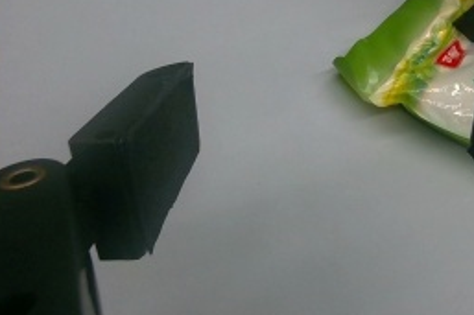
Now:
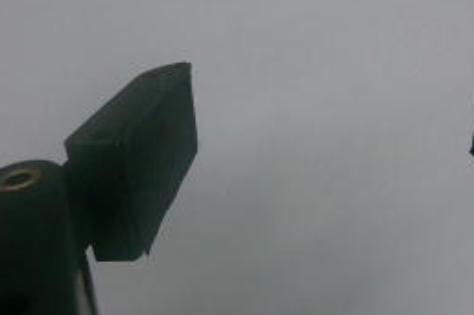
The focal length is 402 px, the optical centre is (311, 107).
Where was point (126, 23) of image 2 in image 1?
[170, 36]
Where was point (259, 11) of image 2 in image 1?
[285, 31]
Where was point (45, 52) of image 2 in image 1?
[102, 59]
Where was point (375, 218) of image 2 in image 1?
[387, 210]
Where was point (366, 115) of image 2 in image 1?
[379, 122]
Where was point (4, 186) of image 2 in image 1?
on the gripper
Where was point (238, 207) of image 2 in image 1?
[267, 195]
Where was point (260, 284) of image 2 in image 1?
[286, 260]
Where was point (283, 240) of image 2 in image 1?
[305, 224]
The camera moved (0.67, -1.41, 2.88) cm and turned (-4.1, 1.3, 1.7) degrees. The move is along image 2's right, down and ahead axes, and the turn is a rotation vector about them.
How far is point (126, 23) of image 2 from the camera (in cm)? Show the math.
In image 1: (170, 36)
Lens distortion: small
With the camera's turn undone = (170, 36) rotated by (4.1, -1.3, -1.7) degrees = (155, 10)
Shift in x = 155 − 126 = 29 px
Pixels from centre = 155 − 311 = -156 px
Depth = (focal length × move right − pixels from centre × move ahead) / shift = (402 × 0.67 − (-156) × 2.88) / 29 = (269.34 − (-449.28)) / 29 = 718.62 / 29 = 24.8 cm
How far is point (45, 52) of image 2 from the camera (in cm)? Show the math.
In image 1: (102, 59)
Lens distortion: small
With the camera's turn undone = (102, 59) rotated by (4.1, -1.3, -1.7) degrees = (86, 35)
Shift in x = 86 − 45 = 41 px
Pixels from centre = 86 − 311 = -225 px
Depth = (focal length × move right − pixels from centre × move ahead) / shift = (402 × 0.67 − (-225) × 2.88) / 41 = (269.34 − (-648)) / 41 = 917.34 / 41 = 22.4 cm
